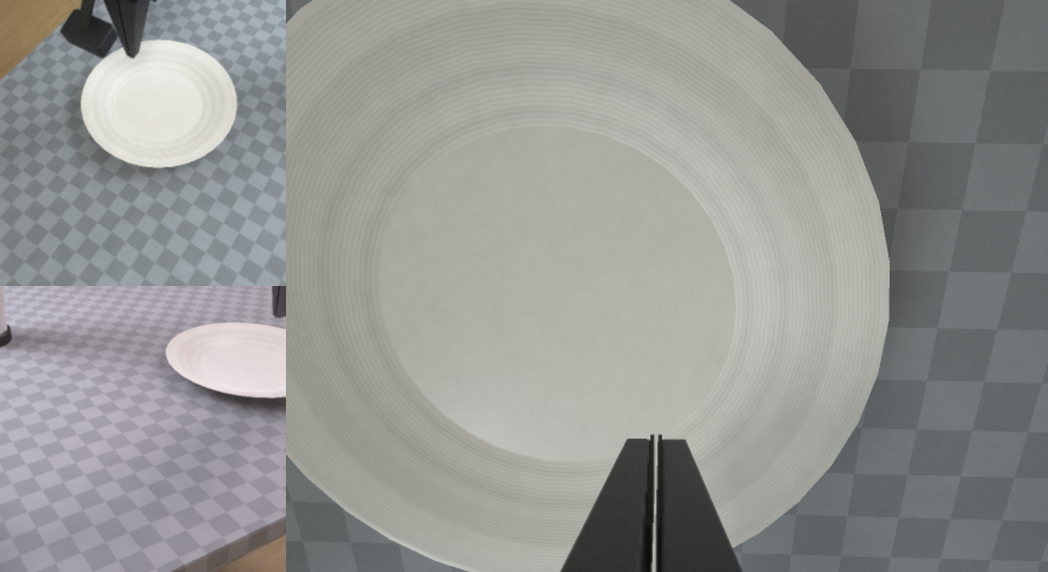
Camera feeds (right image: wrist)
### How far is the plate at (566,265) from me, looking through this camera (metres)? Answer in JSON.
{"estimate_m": 0.193}

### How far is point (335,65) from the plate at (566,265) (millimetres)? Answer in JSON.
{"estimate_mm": 101}

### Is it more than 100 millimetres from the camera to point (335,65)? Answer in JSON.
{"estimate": true}

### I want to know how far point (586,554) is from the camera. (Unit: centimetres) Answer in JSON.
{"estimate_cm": 7.0}

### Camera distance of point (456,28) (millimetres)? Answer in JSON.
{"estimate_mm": 157}

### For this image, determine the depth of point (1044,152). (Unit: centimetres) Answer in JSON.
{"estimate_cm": 18.0}

